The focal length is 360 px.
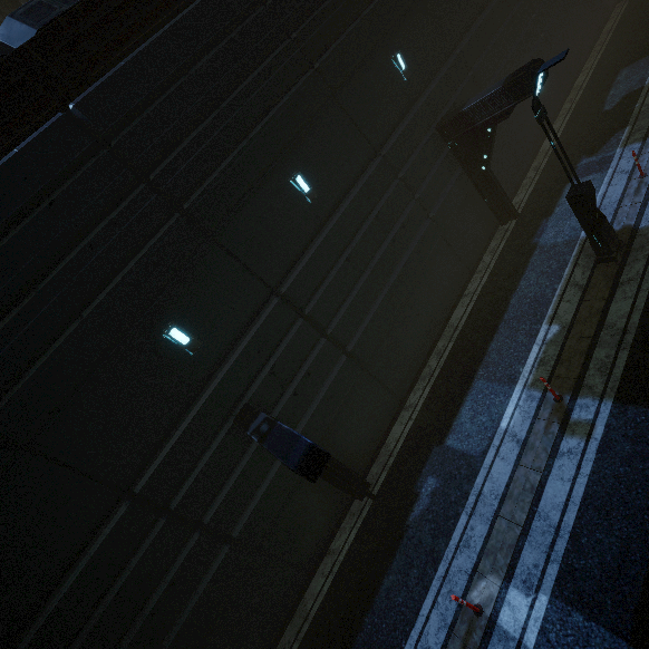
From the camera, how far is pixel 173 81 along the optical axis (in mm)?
8785

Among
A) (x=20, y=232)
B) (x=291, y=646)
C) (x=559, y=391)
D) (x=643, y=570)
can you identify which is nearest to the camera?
(x=643, y=570)

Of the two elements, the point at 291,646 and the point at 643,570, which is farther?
the point at 291,646

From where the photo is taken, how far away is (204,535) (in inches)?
352

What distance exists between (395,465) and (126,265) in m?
9.20

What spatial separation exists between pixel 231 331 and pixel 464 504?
24.0 feet

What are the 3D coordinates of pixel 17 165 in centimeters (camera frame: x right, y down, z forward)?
(-602, -312, 719)

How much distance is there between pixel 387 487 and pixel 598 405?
234 inches

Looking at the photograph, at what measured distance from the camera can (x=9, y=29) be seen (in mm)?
7961

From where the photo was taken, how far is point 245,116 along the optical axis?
9451 mm

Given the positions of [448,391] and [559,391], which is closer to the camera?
[559,391]

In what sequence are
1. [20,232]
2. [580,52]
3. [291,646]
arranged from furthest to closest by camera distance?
[580,52] → [291,646] → [20,232]

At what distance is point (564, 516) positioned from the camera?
7040mm

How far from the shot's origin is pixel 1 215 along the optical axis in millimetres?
7078

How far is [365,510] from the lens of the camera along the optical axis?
1070 cm

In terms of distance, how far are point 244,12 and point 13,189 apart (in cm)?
721

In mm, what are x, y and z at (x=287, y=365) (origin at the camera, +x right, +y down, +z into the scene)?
(-1040, 1142, 10036)

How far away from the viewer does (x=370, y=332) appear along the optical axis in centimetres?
1148

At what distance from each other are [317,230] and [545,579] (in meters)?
9.77

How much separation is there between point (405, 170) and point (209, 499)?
11.7 m

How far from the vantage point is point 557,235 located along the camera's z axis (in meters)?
12.1

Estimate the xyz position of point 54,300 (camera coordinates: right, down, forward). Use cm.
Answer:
(-554, -49, 747)

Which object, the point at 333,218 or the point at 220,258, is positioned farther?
the point at 333,218
